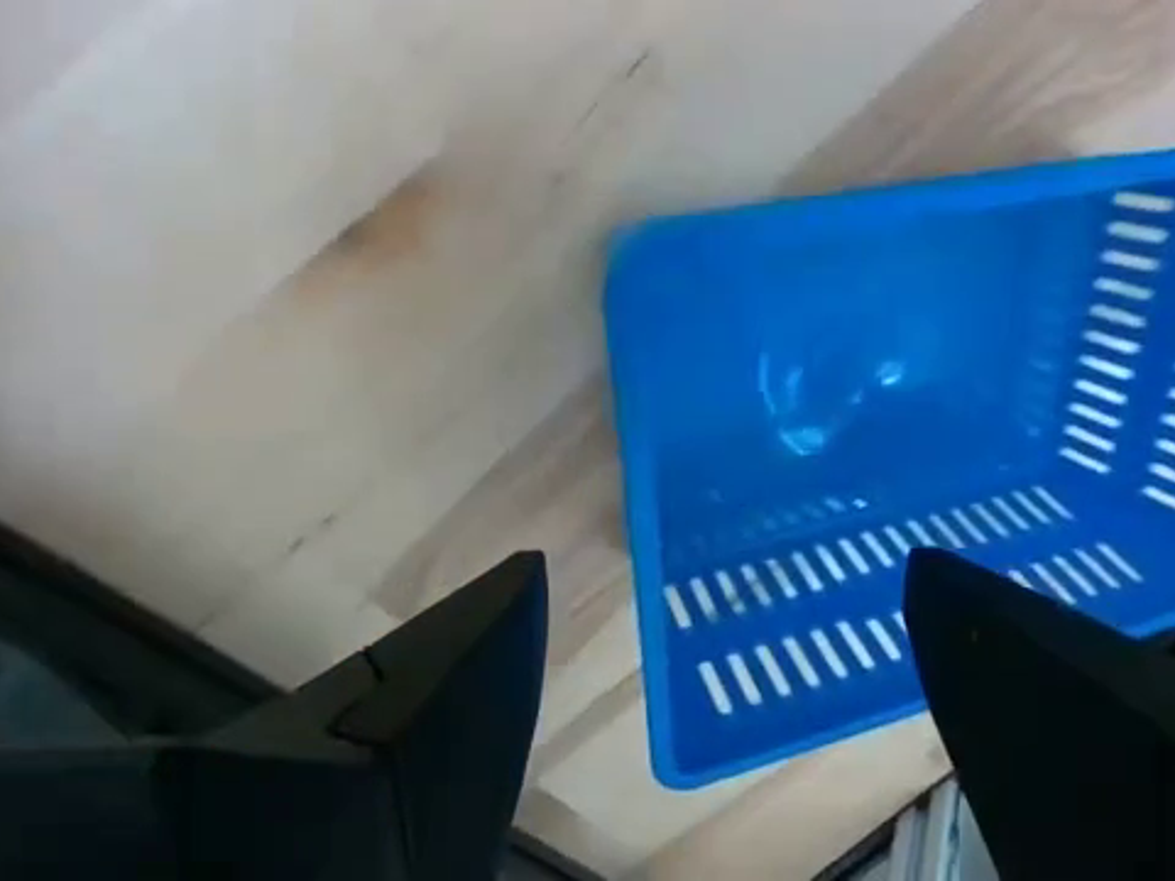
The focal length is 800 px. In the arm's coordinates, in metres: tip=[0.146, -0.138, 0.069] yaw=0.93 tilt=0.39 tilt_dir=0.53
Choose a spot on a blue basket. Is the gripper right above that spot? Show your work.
Blue basket: at (980, 365)
Going straight down, the gripper lands at: (565, 363)
Offset right in the picture: about 0.114 m
Offset up in the picture: about -0.015 m
Picture right, in the arm's axes = (cos(yaw), sin(yaw)) = (cos(0.93), sin(0.93)) = (0.598, 0.802)
Picture up, in the arm's axes = (-sin(yaw), cos(yaw)) = (-0.802, 0.598)
Move = offset right * picture right + offset up * picture up = 0.114 * (0.598, 0.802) + (-0.015) * (-0.802, 0.598) = (0.080, 0.082) m
Target = tip + move = (0.146, -0.138) + (0.080, 0.082) = (0.226, -0.056) m
Length of the move = sqrt(0.080^2 + 0.082^2) = 0.115 m
Lined up (within 0.02 m)? 0.115 >= 0.02, so no
